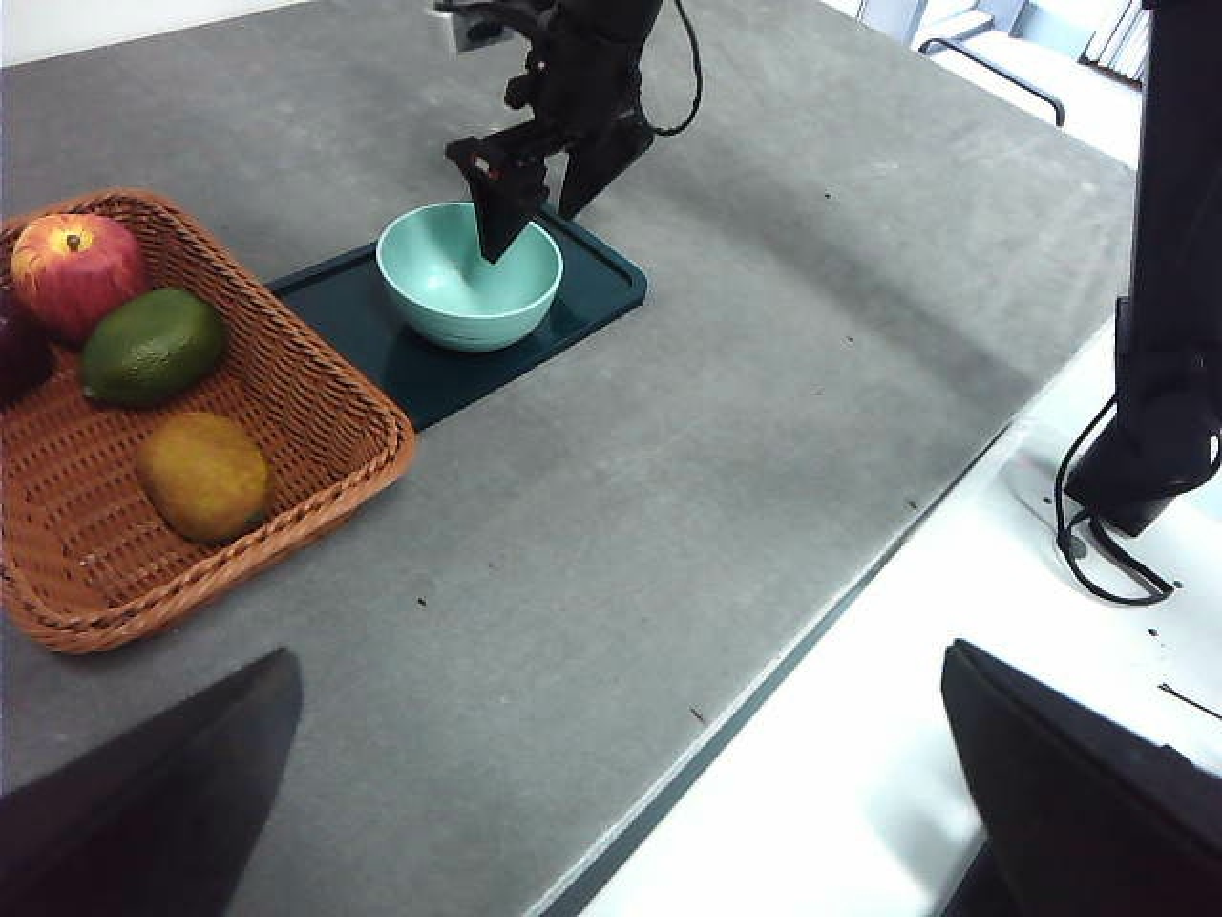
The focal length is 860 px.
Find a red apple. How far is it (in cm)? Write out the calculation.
Position in the image: (77, 268)
Edges: (20, 310), (125, 226)
Size in the image = sqrt((125 - 20)**2 + (310 - 226)**2) = 134 px
Real size ~ 7.3 cm
Depth = focal length * real size / size in the image = 860 * 7.3 / 134 = 46.9 cm
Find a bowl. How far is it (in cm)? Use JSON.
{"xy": [468, 287], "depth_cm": 62.6}
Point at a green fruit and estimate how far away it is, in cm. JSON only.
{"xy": [151, 344], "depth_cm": 47.7}
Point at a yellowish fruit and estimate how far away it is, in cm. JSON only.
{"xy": [203, 476], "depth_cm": 42.9}
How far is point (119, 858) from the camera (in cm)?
8.5
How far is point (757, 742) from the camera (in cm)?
45.0
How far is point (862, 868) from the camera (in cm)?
41.4
